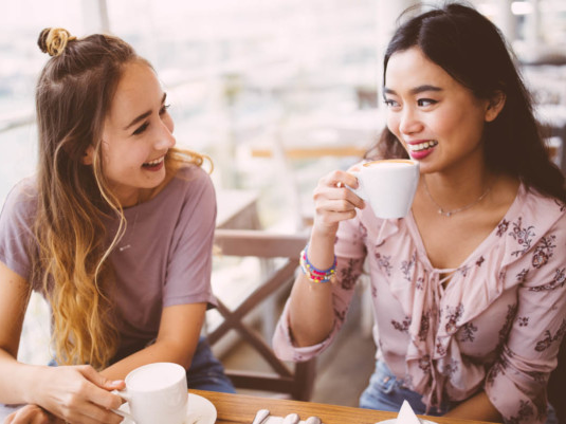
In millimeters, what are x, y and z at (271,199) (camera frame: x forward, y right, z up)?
(4996, -97, 104)

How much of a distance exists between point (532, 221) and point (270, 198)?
3.76 metres

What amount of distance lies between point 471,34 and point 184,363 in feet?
3.01

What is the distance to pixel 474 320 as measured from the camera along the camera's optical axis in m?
1.33

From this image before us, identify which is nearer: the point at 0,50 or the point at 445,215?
the point at 445,215

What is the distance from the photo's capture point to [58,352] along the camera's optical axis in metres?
1.40

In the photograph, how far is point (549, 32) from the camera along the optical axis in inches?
393

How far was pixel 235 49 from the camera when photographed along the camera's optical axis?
561 centimetres

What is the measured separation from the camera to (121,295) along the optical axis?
1.44m

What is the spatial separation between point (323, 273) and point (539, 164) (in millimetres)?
532

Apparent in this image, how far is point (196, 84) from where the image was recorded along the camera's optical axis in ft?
14.2

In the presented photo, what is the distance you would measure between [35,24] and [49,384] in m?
1.99

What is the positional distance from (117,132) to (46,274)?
1.17 ft

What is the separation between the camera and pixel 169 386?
0.90 m

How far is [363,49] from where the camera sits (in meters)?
6.62

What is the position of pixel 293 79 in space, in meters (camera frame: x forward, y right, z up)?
(6.04, 0.10, 1.31)

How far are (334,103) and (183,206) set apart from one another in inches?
194

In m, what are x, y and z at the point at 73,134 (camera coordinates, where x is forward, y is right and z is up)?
(1.31, -0.46, 0.17)

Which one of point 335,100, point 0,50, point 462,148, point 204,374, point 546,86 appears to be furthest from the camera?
point 335,100

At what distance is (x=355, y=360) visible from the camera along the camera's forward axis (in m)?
3.01

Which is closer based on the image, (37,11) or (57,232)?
(57,232)

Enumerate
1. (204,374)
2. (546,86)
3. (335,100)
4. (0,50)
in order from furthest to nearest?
1. (335,100)
2. (546,86)
3. (0,50)
4. (204,374)

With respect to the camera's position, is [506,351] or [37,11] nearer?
[506,351]
